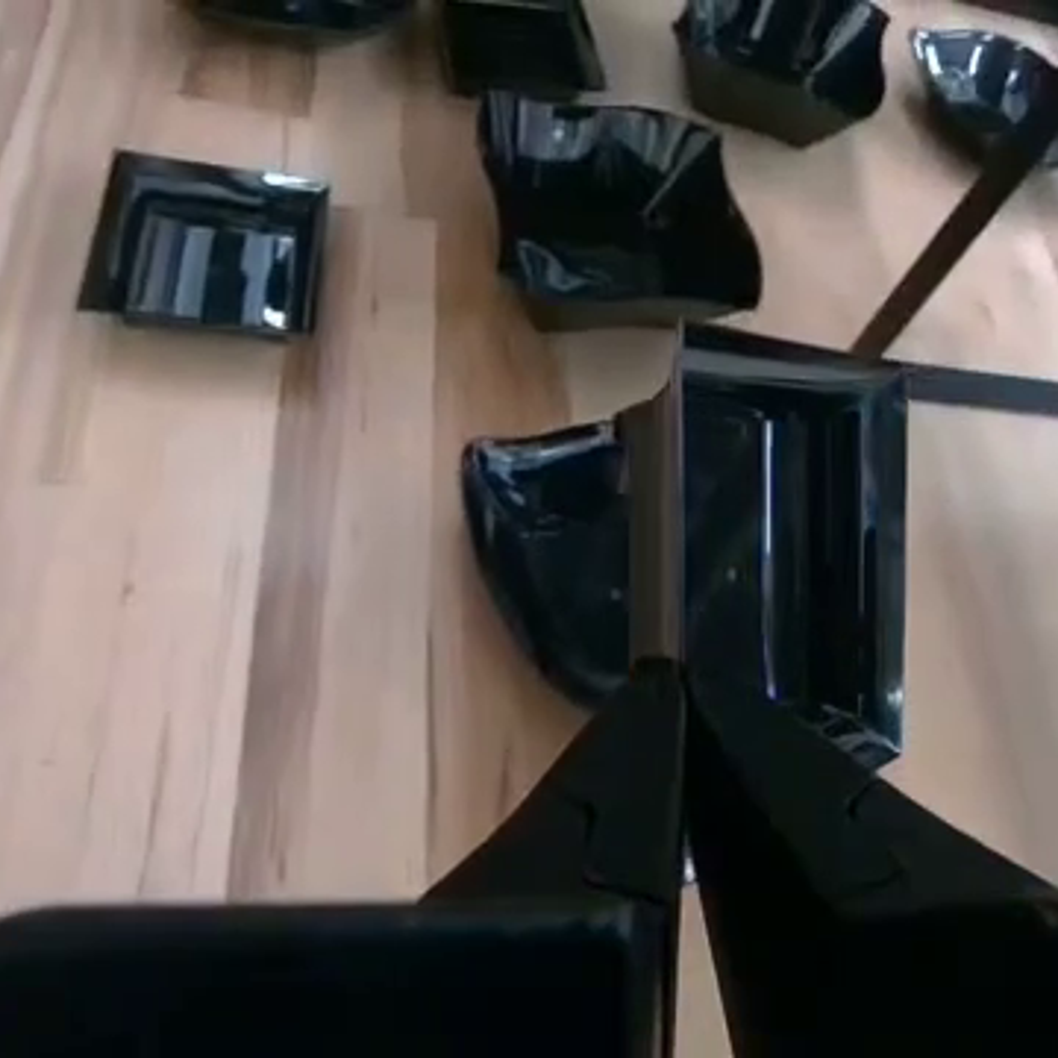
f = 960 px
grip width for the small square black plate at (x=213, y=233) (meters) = 0.063
